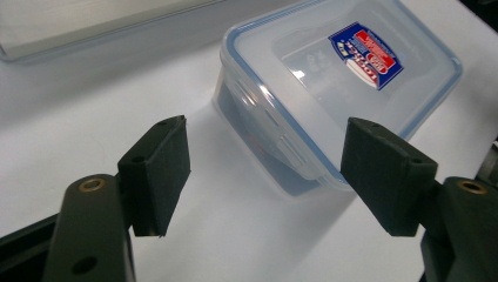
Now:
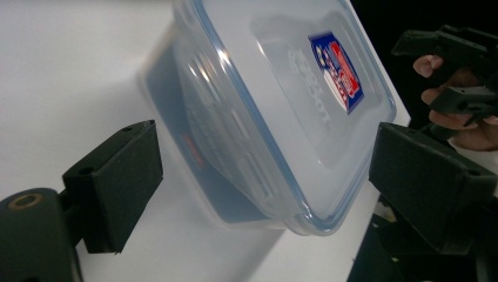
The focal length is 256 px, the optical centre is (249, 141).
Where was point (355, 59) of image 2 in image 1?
[391, 36]
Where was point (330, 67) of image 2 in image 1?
[355, 55]
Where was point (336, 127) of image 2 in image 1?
[364, 104]
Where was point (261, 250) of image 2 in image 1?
[328, 218]
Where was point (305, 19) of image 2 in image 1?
[325, 23]
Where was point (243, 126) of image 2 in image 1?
[274, 119]
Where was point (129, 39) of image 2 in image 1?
[204, 78]
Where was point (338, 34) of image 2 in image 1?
[367, 20]
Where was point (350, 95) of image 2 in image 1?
[382, 73]
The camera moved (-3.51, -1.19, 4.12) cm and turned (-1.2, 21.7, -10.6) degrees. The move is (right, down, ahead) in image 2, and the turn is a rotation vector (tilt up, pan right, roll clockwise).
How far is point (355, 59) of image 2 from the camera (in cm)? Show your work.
Same point in image 1: (391, 36)
Lens distortion: small
With the camera's turn undone = (391, 36) rotated by (1.2, -21.7, 10.6) degrees = (297, 60)
Parallax in x = 297 − 355 = -58 px
Pixels from centre = 297 − 249 = 48 px
Depth = (focal length × move right − pixels from centre × move ahead) ÷ parallax = (256 × (-3.51) − 48 × 4.12) ÷ (-58) = (-898.56 − 197.76) ÷ (-58) = -1096.32 ÷ (-58) = 18.9 cm
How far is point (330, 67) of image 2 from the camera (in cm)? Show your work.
Same point in image 1: (355, 55)
Lens distortion: small
With the camera's turn undone = (355, 55) rotated by (1.2, -21.7, 10.6) degrees = (266, 67)
Parallax in x = 266 − 330 = -64 px
Pixels from centre = 266 − 249 = 17 px
Depth = (focal length × move right − pixels from centre × move ahead) ÷ parallax = (256 × (-3.51) − 17 × 4.12) ÷ (-64) = (-898.56 − 70.04) ÷ (-64) = -968.6 ÷ (-64) = 15.1 cm
